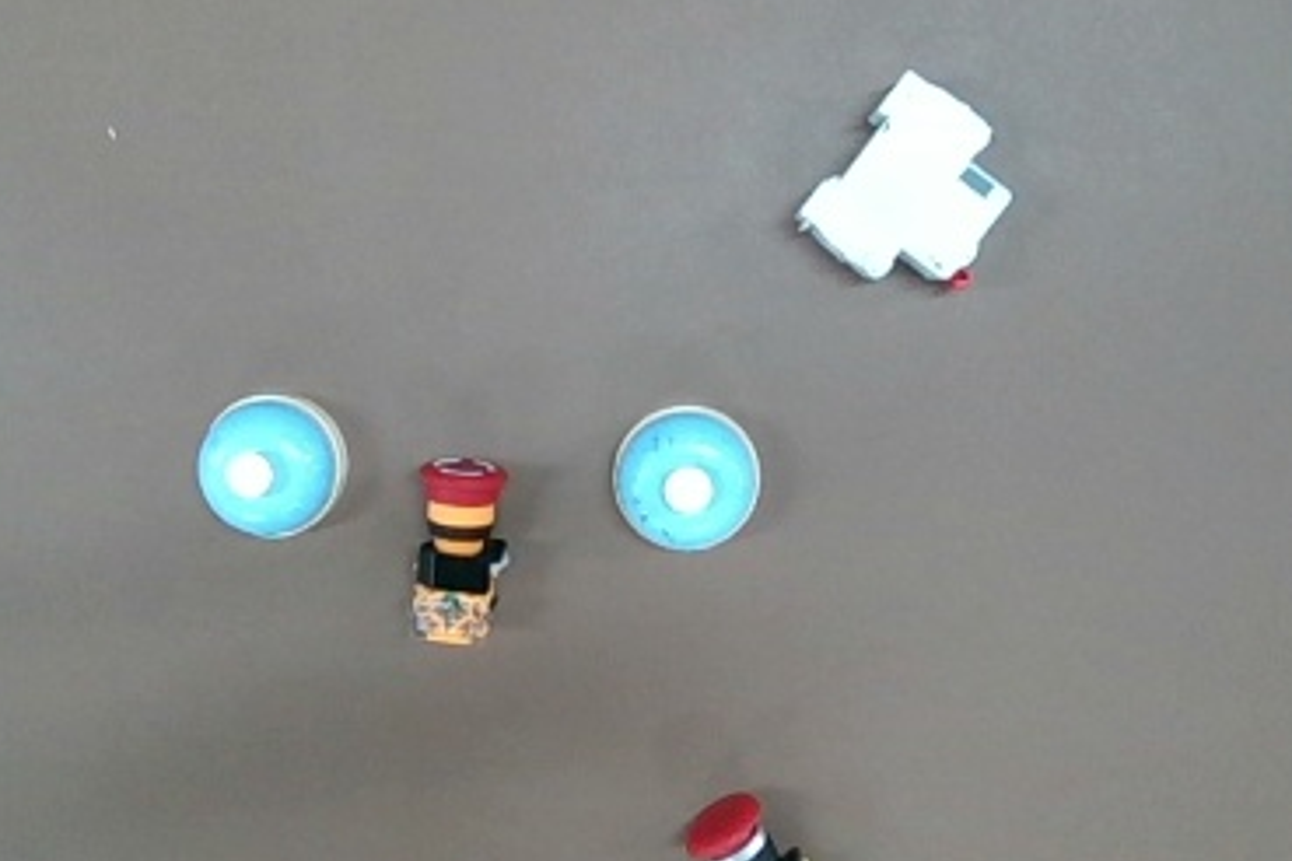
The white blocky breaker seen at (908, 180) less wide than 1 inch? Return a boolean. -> false
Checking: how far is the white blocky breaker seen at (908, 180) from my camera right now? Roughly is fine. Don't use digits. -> twenty-two inches
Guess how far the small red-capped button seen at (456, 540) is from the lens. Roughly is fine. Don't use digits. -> twenty-three inches
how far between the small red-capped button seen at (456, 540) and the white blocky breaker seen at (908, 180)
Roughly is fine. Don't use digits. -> ten inches
